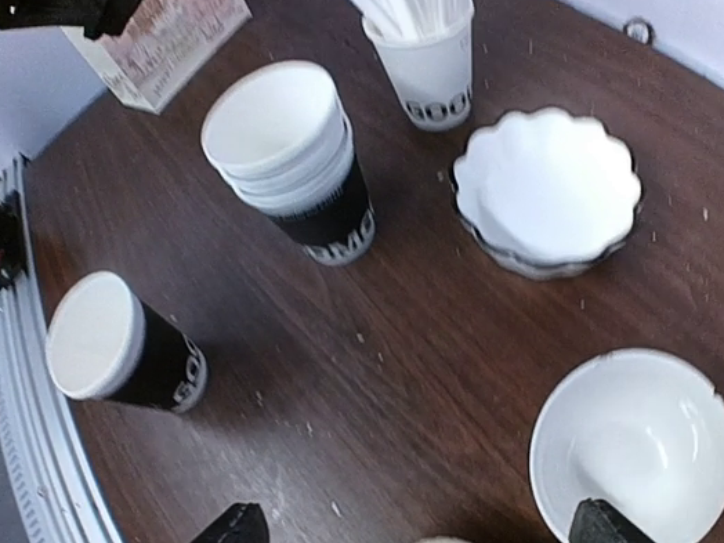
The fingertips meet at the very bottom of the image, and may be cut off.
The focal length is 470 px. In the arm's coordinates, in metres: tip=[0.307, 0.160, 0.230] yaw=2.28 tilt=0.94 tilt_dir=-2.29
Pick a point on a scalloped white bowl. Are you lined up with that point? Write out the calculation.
Scalloped white bowl: pixel (547, 185)
Where the gripper would land if it went straight down: (482, 523)
Error right in the picture ≈ 0.071 m
Error up in the picture ≈ 0.244 m
Picture right, in the arm's axes = (cos(yaw), sin(yaw)) = (cos(2.28), sin(2.28)) = (-0.651, 0.759)
Picture up, in the arm's axes = (-sin(yaw), cos(yaw)) = (-0.759, -0.651)
Move = error right × picture right + error up × picture up = 0.071 × (-0.651, 0.759) + 0.244 × (-0.759, -0.651) = (-0.231, -0.105) m
Goal = tip + move = (0.307, 0.160) + (-0.231, -0.105) = (0.076, 0.055) m
Distance to move = √((-0.231)² + (-0.105)²) = 0.254 m
Lined up (within 0.02 m)? 0.254 ≥ 0.02, so no
